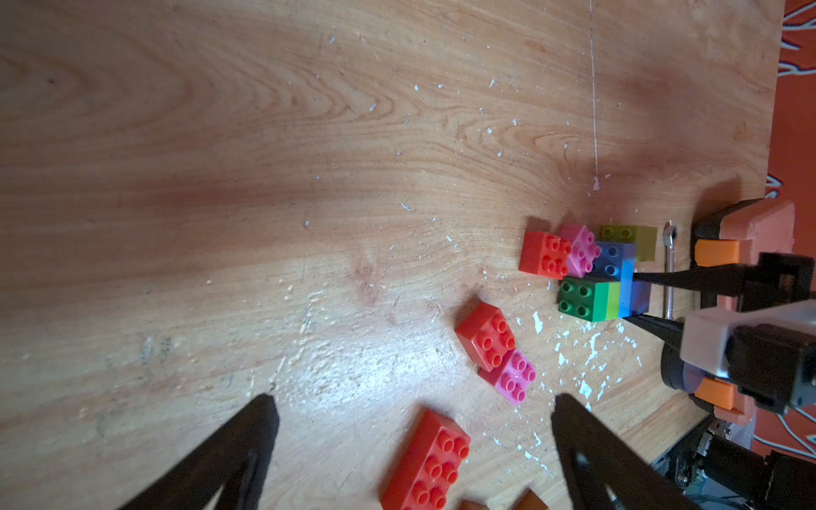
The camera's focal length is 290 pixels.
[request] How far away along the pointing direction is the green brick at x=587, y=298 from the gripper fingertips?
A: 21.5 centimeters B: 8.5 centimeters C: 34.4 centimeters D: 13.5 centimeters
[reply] D
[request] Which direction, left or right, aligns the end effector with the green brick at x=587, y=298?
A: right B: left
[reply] A
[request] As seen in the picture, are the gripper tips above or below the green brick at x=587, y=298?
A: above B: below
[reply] B
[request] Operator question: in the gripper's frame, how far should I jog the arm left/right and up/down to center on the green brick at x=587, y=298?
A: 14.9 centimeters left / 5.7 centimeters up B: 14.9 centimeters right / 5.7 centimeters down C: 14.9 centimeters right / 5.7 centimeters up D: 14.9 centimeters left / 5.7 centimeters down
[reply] B
